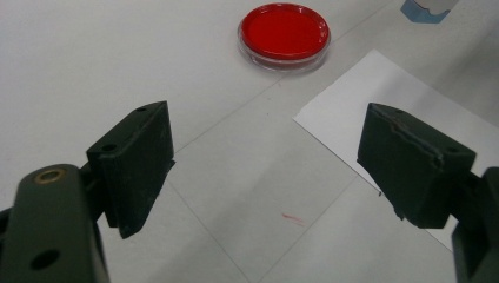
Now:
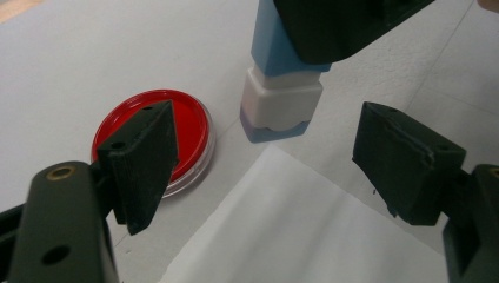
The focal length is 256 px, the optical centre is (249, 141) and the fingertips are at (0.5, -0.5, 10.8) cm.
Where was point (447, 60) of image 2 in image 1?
out of view
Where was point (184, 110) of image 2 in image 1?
[306, 18]
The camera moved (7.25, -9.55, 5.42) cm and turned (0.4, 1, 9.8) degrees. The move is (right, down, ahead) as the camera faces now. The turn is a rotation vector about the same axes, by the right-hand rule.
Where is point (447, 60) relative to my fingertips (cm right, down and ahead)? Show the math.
In image 1: out of view, so can't triangulate
Depth by eye ~ 20.1 cm
Right of the camera ~ 15.7 cm
Down from the camera ~ -6.4 cm
Offset = (right, down, depth) - fingertips = (15.7, -6.4, 20.1) - (0.5, -0.5, 10.8) = (15.2, -5.9, 9.3) cm
Would closing now pinch that exact spot? no
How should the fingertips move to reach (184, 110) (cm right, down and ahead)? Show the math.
In image 1: (306, 18)
Lens distortion: small
With the camera's turn undone = (306, 18) rotated by (-0.4, -1, -9.8) degrees = (280, 13)
Shift in y = 13 - 110 = -97 px
Pixels from centre = 13 - 141 = -128 px
Depth = (focal length * move down - pixels from centre * move ahead) / shift = (256 * (-9.55) - (-128) * 5.42) / (-97) = (-2444.8 - (-693.76)) / (-97) = -1751.04 / (-97) = 18.1 cm
Right of the camera = (x - centre x) * depth / focal length = (184 - 249) * 18.1 / 256 = -4.6 cm
Down from the camera = (y - centre y) * depth / focal length = (110 - 141) * 18.1 / 256 = -2.2 cm
Offset = (right, down, depth) - fingertips = (-4.6, -2.2, 18.1) - (0.5, -0.5, 10.8) = (-5.1, -1.7, 7.3) cm
Would closing now pinch that exact spot? no
